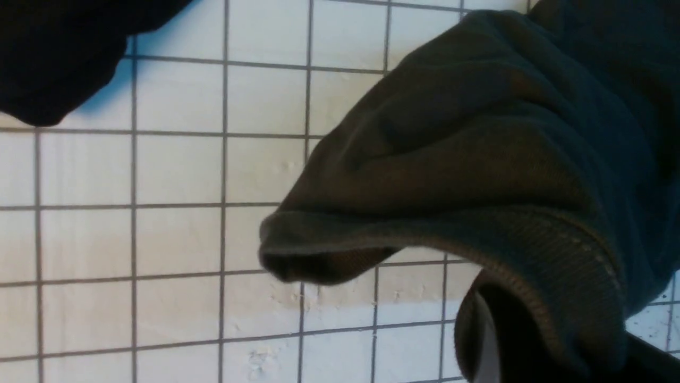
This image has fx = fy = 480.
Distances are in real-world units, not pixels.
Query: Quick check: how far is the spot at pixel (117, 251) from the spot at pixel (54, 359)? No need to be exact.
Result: 7 centimeters
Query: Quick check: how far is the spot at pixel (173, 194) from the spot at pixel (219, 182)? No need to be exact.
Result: 3 centimeters
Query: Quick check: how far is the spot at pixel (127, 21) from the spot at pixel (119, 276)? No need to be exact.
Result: 14 centimeters
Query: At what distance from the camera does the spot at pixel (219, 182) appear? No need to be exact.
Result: 28 centimeters
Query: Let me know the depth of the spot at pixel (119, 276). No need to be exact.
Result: 27 centimeters
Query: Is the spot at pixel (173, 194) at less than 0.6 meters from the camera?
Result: yes
